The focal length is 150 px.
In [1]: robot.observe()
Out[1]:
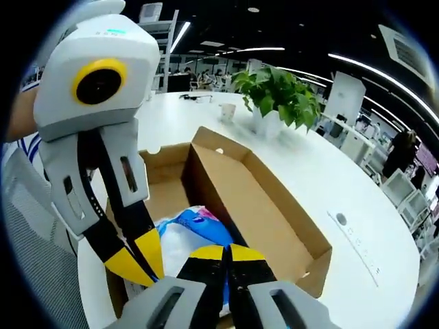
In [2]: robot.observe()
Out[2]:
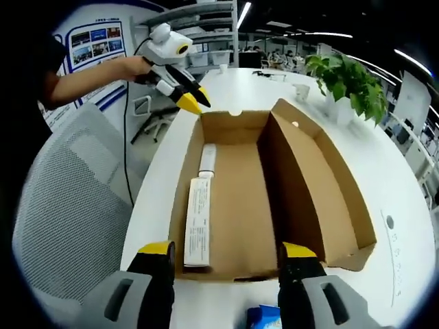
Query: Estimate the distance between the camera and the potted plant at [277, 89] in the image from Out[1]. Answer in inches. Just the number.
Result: 16.4
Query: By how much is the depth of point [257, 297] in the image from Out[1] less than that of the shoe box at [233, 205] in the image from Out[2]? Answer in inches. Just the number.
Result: 7.7
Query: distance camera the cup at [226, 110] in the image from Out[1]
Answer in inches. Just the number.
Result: 24.6
